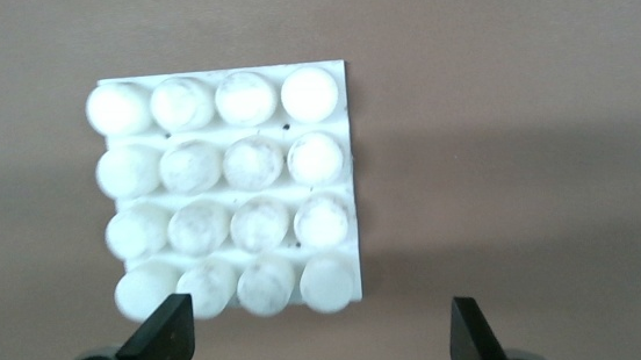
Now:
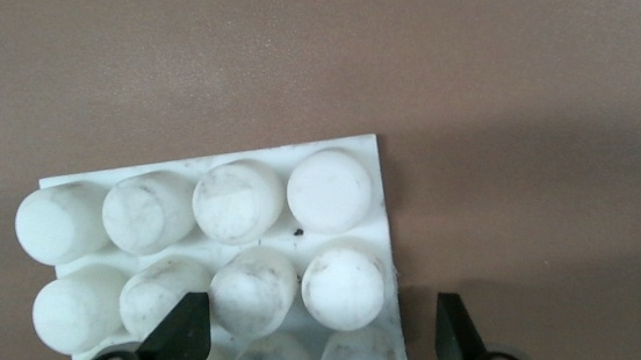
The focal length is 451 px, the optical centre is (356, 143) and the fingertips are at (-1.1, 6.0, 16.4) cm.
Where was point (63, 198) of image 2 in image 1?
[124, 89]
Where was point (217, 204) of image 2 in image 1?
[233, 97]
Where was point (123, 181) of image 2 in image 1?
[166, 80]
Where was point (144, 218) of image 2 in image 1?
[182, 105]
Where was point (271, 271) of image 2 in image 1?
[267, 146]
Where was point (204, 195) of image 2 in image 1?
[225, 91]
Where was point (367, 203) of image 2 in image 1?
[335, 104]
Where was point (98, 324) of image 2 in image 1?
[144, 179]
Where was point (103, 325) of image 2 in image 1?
[148, 181]
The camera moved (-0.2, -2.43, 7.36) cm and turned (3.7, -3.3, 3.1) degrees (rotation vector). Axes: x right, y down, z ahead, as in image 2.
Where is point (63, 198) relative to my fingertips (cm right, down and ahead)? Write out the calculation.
Same point in image 1: (124, 89)
Lens distortion: small
Without the rotation = (124, 89) rotated by (-3.7, 3.3, -3.1) degrees = (155, 131)
Shift in x = 155 − 63 = 92 px
Pixels from centre = 155 − 356 = -201 px
Depth = (focal length × move right − pixels from centre × move ahead) ÷ shift = (451 × (-0.2) − (-201) × 7.36) ÷ 92 = (-90.2 − (-1479.36)) ÷ 92 = 1389.16 ÷ 92 = 15.1 cm
Right of the camera = (x − centre x) × depth ÷ focal length = (63 − 356) × 15.1 ÷ 451 = -9.8 cm
Down from the camera = (y − centre y) × depth ÷ focal length = (198 − 143) × 15.1 ÷ 451 = 1.8 cm
Offset = (right, down, depth) − fingertips = (-9.8, 1.8, 15.1) − (-1.1, 6.0, 16.4) = (-8.7, -4.2, -1.3) cm
Between the fingers? no
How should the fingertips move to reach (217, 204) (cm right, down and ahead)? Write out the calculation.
Same point in image 1: (233, 97)
Lens distortion: small
Without the rotation = (233, 97) rotated by (-3.7, 3.3, -3.1) degrees = (259, 133)
Shift in y = 133 − 204 = -71 px
Pixels from centre = 133 − 143 = -10 px
Depth = (focal length × move down − pixels from centre × move ahead) ÷ shift = (451 × (-2.43) − (-10) × 7.36) ÷ (-71) = (-1095.93 − (-73.6)) ÷ (-71) = -1022.33 ÷ (-71) = 14.4 cm
Right of the camera = (x − centre x) × depth ÷ focal length = (217 − 356) × 14.4 ÷ 451 = -4.4 cm
Down from the camera = (y − centre y) × depth ÷ focal length = (204 − 143) × 14.4 ÷ 451 = 1.9 cm
Offset = (right, down, depth) − fingertips = (-4.4, 1.9, 14.4) − (-1.1, 6.0, 16.4) = (-3.3, -4.1, -2.0) cm
Between the fingers? no
